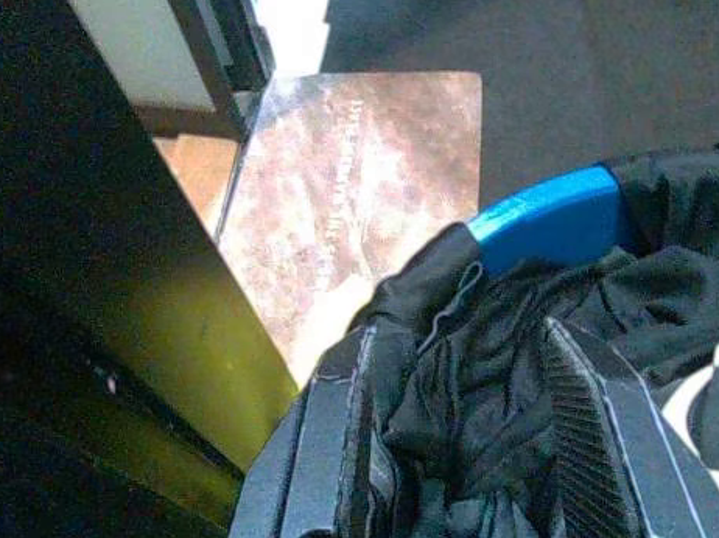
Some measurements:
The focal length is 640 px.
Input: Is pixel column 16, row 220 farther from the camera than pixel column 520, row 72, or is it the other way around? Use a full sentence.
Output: From the camera's viewpoint, the farther of pixel column 16, row 220 and pixel column 520, row 72 is pixel column 520, row 72.
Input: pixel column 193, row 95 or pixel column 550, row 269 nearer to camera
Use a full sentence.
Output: Of pixel column 193, row 95 and pixel column 550, row 269, the one in front from the camera's view is pixel column 550, row 269.
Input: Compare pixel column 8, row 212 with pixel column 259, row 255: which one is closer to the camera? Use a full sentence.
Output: Comparing how far pixel column 8, row 212 and pixel column 259, row 255 are from the camera, the nearer is pixel column 8, row 212.
